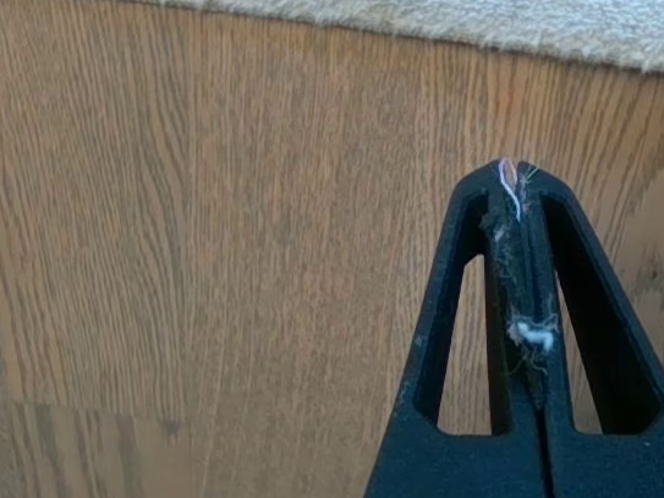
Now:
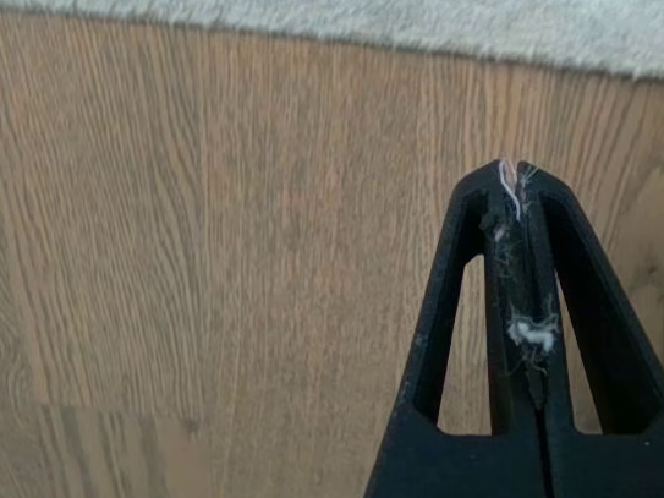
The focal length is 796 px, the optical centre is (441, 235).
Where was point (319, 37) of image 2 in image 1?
[317, 21]
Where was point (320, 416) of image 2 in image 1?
[306, 420]
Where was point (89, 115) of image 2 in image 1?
[74, 98]
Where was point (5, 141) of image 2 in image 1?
out of view
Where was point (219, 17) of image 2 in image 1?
out of view
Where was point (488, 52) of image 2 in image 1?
[492, 41]
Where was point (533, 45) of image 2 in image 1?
[539, 35]
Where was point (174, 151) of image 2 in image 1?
[161, 137]
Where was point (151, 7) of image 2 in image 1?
out of view
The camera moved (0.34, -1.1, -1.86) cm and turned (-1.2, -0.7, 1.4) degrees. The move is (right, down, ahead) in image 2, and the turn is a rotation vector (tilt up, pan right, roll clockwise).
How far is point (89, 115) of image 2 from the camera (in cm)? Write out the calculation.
Same point in image 1: (74, 98)
Lens distortion: small
Without the rotation = (74, 98) rotated by (1.2, 0.7, -1.4) degrees = (81, 90)
Parallax in y = 90 - 115 = -25 px
Pixels from centre = 90 - 235 = -145 px
Depth = (focal length * move down - pixels from centre * move ahead) / parallax = (796 * (-1.1) - (-145) * (-1.86)) / (-25) = (-875.6 - 269.7) / (-25) = -1145.3 / (-25) = 45.8 cm
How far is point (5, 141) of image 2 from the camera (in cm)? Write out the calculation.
Same point in image 1: out of view, so can't triangulate
Depth by eye ~ 48.0 cm
